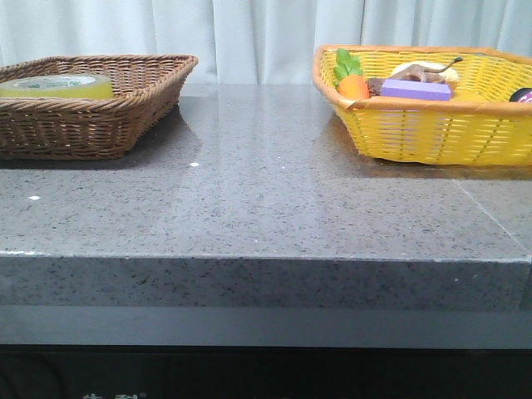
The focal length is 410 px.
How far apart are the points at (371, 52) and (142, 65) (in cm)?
37.4
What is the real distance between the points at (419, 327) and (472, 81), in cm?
51.2
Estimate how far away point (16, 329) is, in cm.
30.0
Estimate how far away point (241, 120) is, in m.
0.860
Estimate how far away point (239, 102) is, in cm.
84.9
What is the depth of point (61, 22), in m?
0.805
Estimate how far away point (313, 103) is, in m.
0.859
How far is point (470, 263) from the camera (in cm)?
24.9
